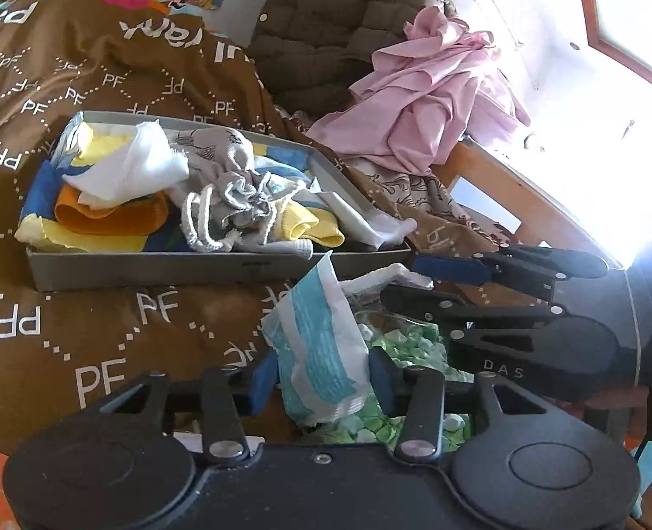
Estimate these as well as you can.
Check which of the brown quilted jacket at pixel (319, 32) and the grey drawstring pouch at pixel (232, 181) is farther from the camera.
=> The brown quilted jacket sits farther back.
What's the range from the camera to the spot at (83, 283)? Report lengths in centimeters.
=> 17.1 cm, roughly.
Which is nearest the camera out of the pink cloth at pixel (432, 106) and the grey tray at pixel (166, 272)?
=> The closer one is the grey tray.
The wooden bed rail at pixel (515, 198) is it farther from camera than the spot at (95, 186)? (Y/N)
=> Y
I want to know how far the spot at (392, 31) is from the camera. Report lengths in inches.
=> About 21.8 in.
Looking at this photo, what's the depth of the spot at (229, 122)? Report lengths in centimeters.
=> 44.8 cm.
